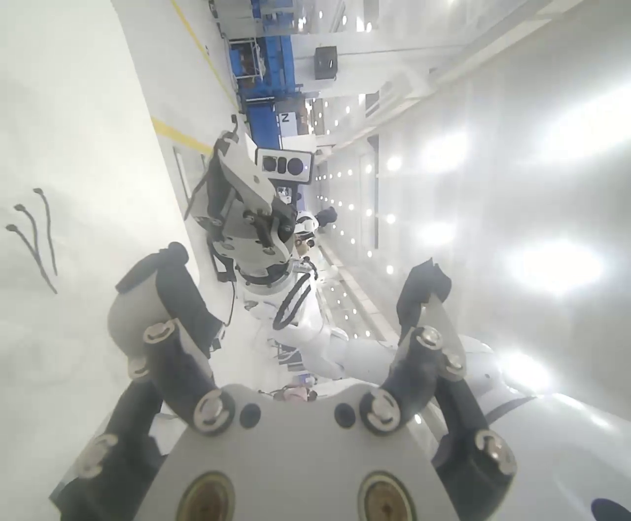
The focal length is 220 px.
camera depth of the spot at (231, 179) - 13.5 cm.
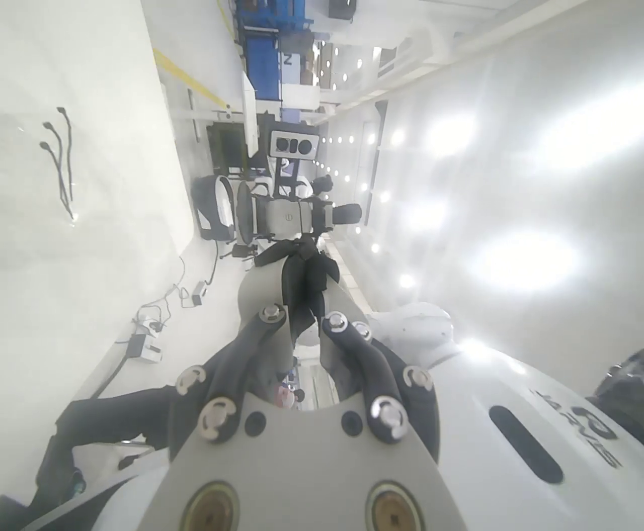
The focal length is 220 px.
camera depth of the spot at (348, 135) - 642.3 cm.
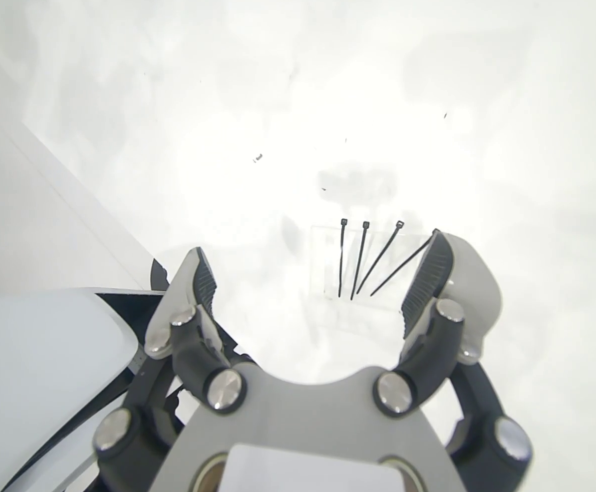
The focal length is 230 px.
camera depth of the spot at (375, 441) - 5.1 cm.
